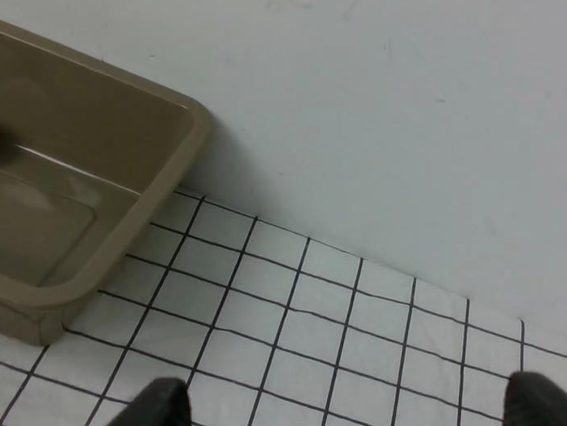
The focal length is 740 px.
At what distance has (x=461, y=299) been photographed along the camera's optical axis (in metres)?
0.618

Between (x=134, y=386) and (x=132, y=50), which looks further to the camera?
(x=132, y=50)

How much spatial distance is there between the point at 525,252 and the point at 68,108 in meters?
0.381

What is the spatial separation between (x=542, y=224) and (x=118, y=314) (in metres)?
0.322

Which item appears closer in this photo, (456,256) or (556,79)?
(556,79)

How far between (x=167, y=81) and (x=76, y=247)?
14.6 cm

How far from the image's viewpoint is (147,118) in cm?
58.8

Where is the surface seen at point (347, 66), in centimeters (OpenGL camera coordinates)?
(4.6, 10.4, -52.6)

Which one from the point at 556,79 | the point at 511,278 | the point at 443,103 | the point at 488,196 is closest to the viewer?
the point at 556,79

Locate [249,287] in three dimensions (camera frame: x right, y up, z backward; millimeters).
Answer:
(-27, -59, -578)

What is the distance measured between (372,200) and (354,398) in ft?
0.523

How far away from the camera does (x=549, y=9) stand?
457mm

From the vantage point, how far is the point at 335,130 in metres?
0.561

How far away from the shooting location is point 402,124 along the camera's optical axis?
540 mm

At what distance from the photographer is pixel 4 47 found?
59.1 centimetres

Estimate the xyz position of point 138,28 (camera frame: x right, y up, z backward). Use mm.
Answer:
(-107, 136, -562)

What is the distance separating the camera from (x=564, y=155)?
1.685 feet

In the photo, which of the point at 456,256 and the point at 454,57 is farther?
the point at 456,256

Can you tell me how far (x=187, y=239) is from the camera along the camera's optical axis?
0.601 m

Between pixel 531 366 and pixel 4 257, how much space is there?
1.355 ft

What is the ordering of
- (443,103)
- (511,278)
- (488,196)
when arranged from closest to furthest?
(443,103)
(488,196)
(511,278)

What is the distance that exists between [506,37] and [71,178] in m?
0.362

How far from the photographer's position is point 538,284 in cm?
59.0
